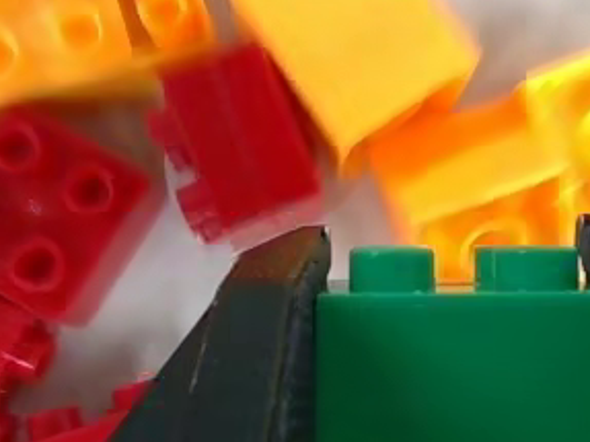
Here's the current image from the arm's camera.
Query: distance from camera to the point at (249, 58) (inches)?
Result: 5.6 in
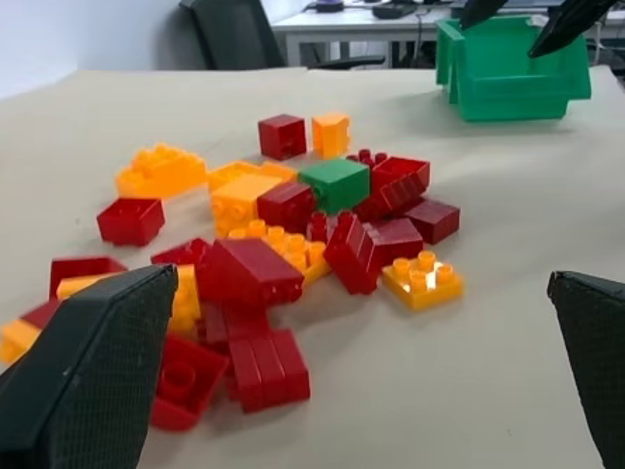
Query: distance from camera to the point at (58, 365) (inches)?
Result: 2.5 in
